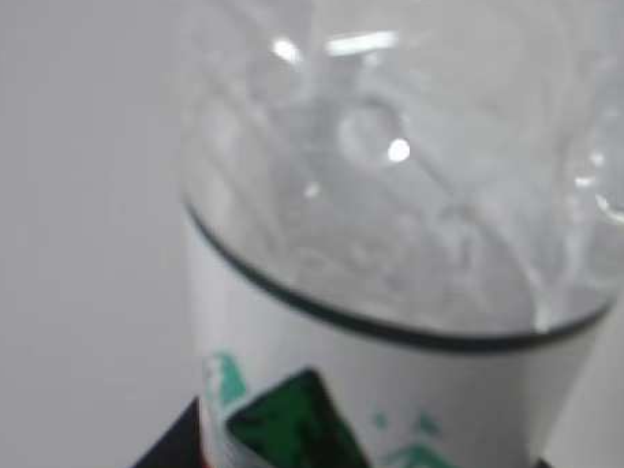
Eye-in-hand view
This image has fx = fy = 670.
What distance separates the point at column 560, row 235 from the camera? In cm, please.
It's 28.7 cm away.
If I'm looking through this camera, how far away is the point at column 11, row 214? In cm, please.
Roughly 32.1 cm.
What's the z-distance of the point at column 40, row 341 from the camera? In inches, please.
Estimated at 12.2 in.
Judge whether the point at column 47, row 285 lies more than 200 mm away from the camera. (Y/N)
Y.
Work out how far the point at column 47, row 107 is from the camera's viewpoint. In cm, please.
33.3 cm or so.
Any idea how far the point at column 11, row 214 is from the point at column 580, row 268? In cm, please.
25.7 cm or so.
